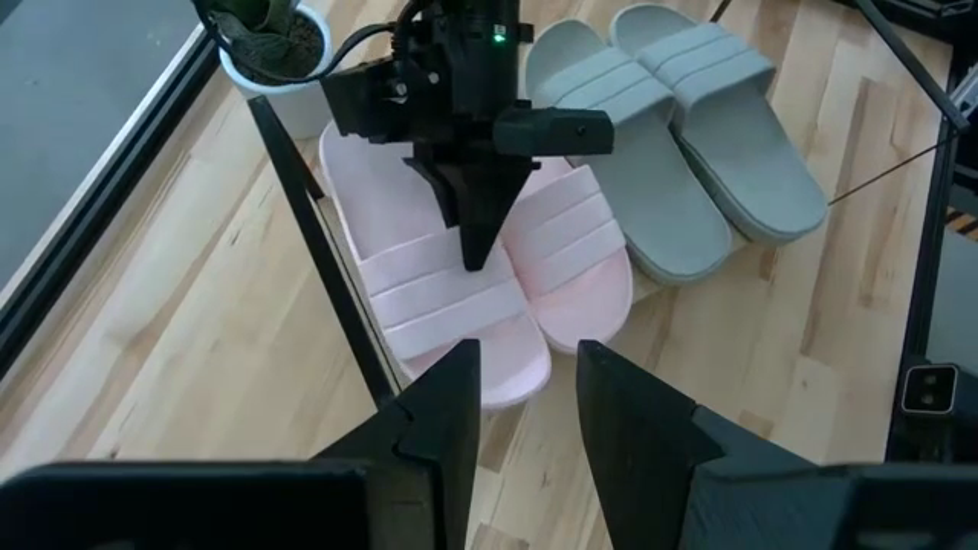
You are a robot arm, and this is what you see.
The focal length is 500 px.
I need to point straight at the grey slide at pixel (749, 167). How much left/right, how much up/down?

Translate 8 inches to the right and 0 inches up.

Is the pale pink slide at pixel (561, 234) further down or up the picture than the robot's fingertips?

The pale pink slide at pixel (561, 234) is further up in the picture.

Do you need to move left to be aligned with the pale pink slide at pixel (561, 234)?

No.

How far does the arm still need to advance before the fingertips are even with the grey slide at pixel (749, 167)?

It's 13 inches.

